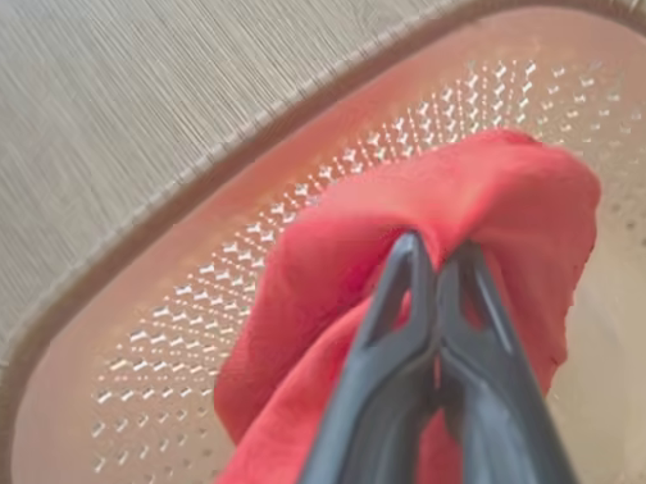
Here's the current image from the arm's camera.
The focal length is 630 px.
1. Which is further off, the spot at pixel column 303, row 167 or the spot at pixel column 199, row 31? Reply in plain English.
The spot at pixel column 199, row 31 sits farther back.
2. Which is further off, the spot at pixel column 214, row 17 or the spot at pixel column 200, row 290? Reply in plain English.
The spot at pixel column 214, row 17 sits farther back.
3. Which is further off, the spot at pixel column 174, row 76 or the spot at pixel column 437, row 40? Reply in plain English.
The spot at pixel column 174, row 76 sits farther back.
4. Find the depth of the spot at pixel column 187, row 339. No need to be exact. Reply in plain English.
0.29 m or so.
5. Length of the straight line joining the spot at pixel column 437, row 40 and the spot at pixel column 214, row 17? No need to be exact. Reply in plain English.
Straight line: 0.24 m.
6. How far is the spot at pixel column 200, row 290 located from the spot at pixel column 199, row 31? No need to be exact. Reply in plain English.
About 0.23 m apart.
